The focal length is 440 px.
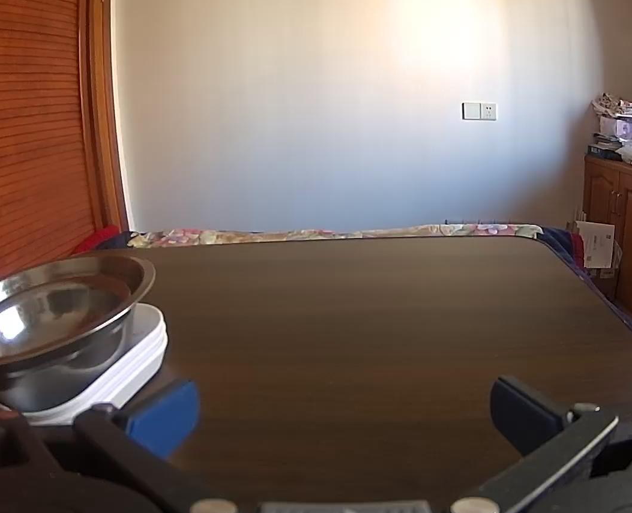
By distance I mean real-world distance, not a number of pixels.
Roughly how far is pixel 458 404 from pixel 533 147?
213.7cm

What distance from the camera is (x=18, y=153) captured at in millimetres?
1000

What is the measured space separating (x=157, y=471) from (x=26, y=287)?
330 millimetres

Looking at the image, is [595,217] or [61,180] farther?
[595,217]

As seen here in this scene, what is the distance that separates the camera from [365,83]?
6.776 ft

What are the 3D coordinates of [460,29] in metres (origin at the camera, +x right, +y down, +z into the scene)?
(0.691, -1.133, 1.904)

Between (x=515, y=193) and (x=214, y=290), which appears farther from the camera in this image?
(x=515, y=193)

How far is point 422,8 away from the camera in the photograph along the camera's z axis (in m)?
1.904

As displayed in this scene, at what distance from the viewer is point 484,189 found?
2.120 meters

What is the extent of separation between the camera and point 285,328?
0.358m

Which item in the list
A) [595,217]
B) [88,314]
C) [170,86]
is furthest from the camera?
[170,86]

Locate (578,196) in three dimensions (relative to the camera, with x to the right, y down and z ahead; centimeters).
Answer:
(137.6, -33.2, 203.4)

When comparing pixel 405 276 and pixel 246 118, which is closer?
pixel 405 276

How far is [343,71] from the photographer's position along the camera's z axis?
206.2 centimetres

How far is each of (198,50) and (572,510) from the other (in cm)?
245.6

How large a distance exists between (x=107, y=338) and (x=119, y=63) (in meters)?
2.478

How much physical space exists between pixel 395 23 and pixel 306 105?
0.614m

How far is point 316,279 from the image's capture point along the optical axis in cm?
45.2

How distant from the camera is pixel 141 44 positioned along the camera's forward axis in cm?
214.8

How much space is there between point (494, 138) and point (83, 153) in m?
1.826

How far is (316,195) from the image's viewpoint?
2.267 metres

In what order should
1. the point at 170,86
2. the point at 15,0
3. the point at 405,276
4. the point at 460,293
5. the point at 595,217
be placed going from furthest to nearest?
the point at 170,86
the point at 595,217
the point at 15,0
the point at 405,276
the point at 460,293

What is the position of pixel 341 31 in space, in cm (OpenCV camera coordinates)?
(10.8, -111.6, 200.0)
